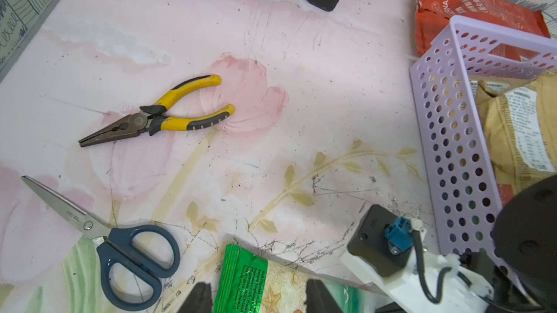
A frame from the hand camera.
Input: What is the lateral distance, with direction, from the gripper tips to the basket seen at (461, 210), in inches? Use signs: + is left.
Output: -8.6
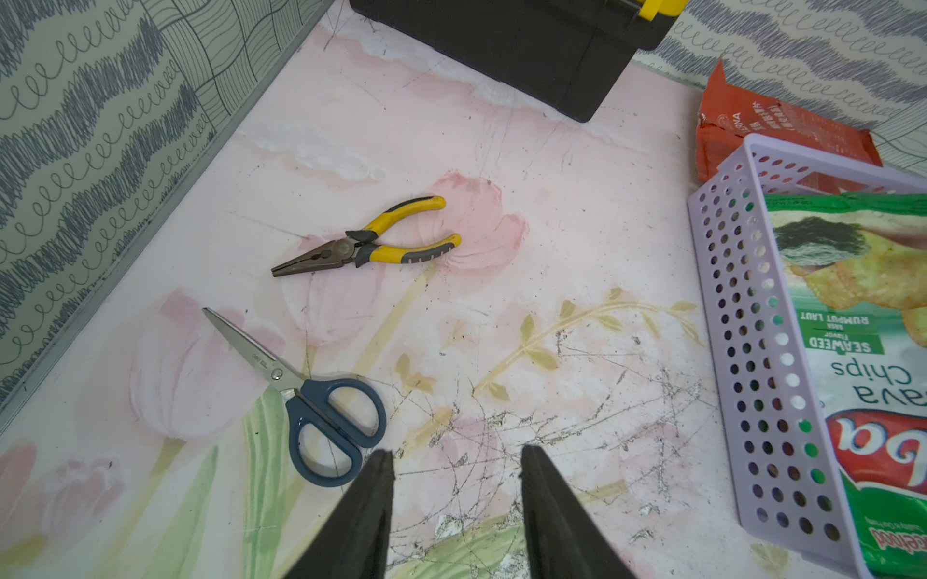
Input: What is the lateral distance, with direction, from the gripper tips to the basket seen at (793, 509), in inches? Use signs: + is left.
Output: -9.1
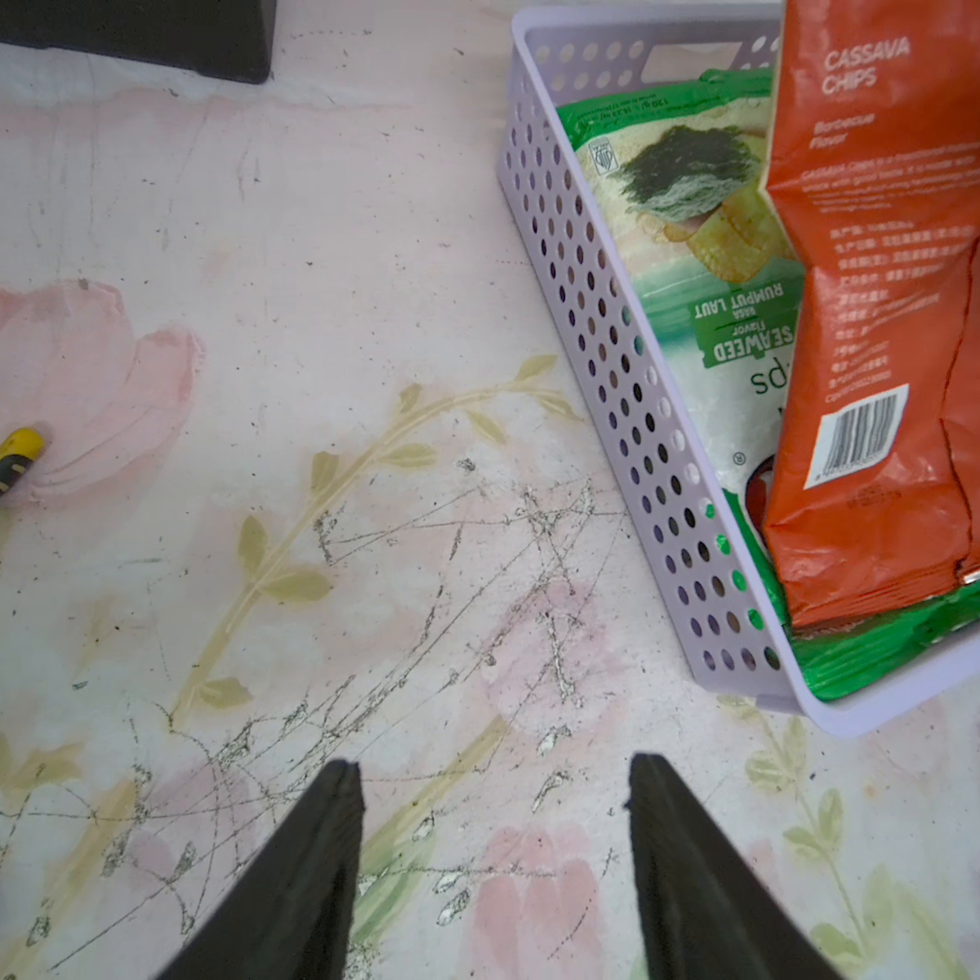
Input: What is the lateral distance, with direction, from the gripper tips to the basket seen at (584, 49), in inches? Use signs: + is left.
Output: -1.9
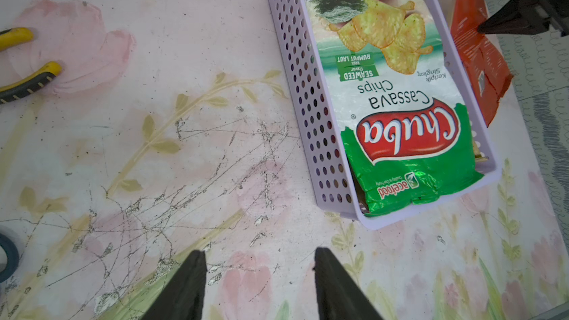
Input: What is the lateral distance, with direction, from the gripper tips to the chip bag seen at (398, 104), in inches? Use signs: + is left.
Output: -6.3
